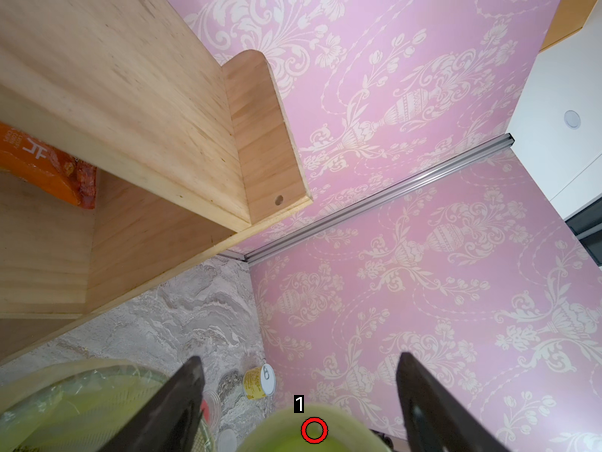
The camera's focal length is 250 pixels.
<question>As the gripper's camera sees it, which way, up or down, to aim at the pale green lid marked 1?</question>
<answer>down</answer>
